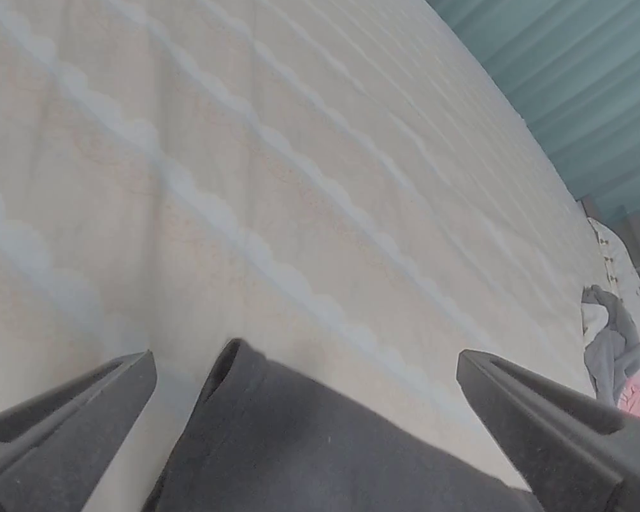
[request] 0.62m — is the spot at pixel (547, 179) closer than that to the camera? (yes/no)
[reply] No
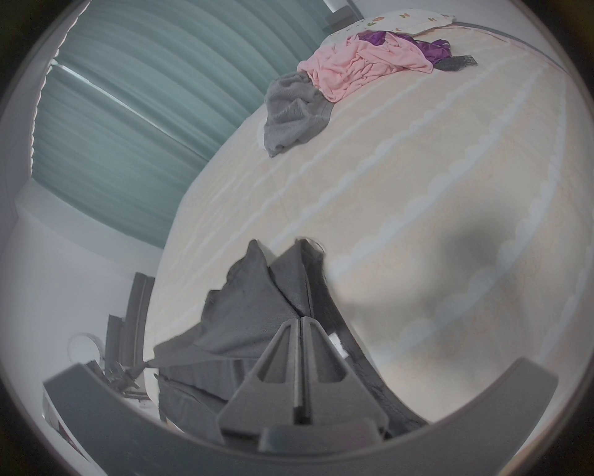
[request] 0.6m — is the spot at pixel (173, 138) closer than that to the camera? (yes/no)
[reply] No
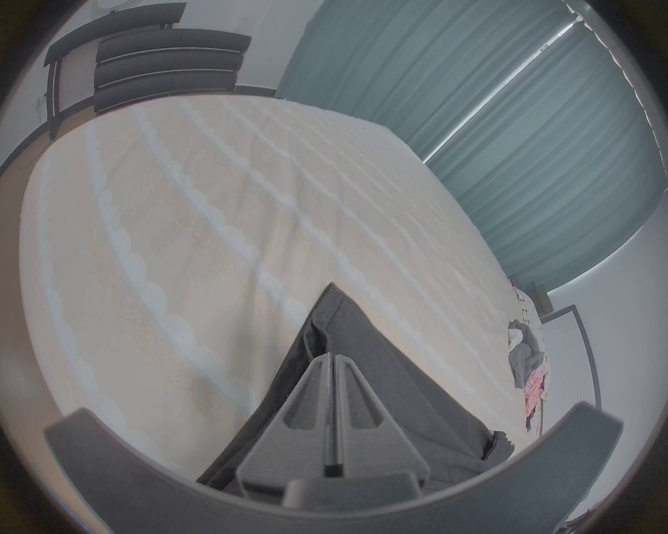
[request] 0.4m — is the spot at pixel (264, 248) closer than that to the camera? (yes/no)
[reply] Yes
